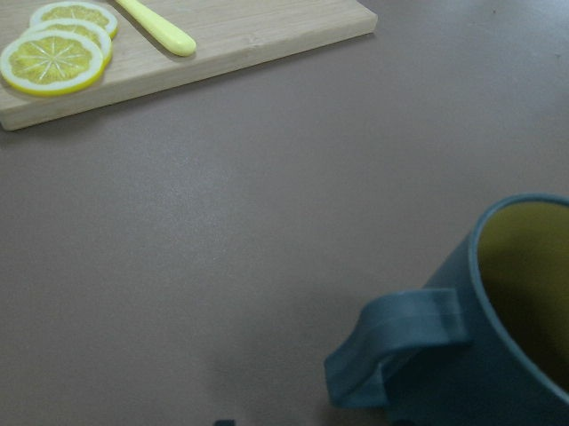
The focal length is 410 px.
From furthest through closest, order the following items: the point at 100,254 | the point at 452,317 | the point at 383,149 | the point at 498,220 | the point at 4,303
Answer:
1. the point at 383,149
2. the point at 100,254
3. the point at 4,303
4. the point at 498,220
5. the point at 452,317

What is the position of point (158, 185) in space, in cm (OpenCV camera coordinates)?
(-7.4, -1.8, 24.3)

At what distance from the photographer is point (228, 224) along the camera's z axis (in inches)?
9.24

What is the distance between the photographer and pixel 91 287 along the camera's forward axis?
19.8cm

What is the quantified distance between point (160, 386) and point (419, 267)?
152 mm

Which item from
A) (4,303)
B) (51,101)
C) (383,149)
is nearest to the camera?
(4,303)

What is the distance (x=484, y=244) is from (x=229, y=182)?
147mm

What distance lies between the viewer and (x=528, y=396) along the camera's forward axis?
0.11 meters

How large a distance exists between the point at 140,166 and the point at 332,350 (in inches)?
6.03

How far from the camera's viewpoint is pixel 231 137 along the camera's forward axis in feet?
0.91

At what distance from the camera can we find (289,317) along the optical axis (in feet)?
0.68

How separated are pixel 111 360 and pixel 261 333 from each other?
0.07m

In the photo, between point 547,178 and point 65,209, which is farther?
point 547,178

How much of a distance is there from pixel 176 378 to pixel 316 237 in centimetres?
10.6

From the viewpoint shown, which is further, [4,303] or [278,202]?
[278,202]

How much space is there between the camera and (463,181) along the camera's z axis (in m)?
0.29

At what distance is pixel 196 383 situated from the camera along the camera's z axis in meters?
0.18

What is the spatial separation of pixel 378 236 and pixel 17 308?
19.0 centimetres

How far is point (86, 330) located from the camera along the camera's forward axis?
0.609ft

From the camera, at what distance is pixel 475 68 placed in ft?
1.31

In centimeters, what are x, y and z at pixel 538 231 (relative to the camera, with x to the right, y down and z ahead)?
(10.0, 0.6, 16.3)

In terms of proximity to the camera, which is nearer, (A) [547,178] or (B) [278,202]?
(B) [278,202]

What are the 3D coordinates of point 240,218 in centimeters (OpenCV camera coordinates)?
(-2.6, 0.2, 23.9)
